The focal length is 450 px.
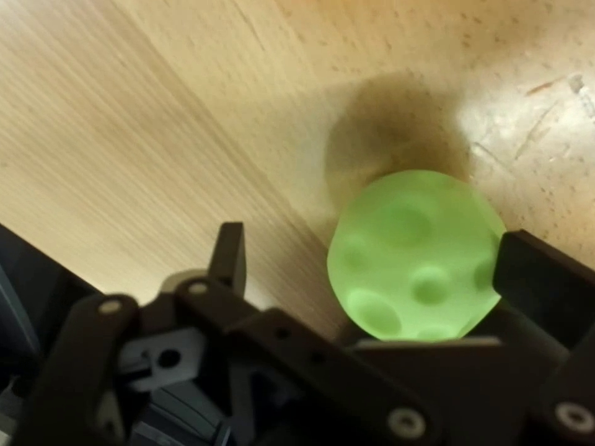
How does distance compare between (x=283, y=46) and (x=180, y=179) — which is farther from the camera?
(x=180, y=179)

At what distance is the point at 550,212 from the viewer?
0.194m

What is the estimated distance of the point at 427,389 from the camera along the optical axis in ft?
0.267

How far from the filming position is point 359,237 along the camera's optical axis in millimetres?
151

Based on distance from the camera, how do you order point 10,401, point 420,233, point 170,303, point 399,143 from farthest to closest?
point 10,401
point 399,143
point 420,233
point 170,303

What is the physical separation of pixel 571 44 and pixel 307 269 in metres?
0.140

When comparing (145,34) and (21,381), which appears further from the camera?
(21,381)

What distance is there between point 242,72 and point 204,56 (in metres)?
0.013

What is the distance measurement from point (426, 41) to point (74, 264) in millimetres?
195

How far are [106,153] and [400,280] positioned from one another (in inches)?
4.96

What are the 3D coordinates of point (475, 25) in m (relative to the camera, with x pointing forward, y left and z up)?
(0.143, -0.056, 0.062)

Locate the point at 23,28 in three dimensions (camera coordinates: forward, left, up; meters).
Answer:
(0.152, 0.091, 0.064)

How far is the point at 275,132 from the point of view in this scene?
17.4 centimetres

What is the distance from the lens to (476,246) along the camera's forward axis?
14.2cm

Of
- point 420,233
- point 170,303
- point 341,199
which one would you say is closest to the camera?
point 170,303

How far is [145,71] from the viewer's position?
0.524 ft

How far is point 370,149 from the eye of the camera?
0.176 meters

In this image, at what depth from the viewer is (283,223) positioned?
0.675 feet

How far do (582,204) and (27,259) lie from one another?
3.892 feet

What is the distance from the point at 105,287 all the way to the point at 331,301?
122 millimetres

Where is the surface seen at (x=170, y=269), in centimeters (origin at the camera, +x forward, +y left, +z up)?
(23.2, 6.4, -2.4)

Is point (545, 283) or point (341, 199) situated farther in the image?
point (341, 199)

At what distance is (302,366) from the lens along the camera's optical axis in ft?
0.256
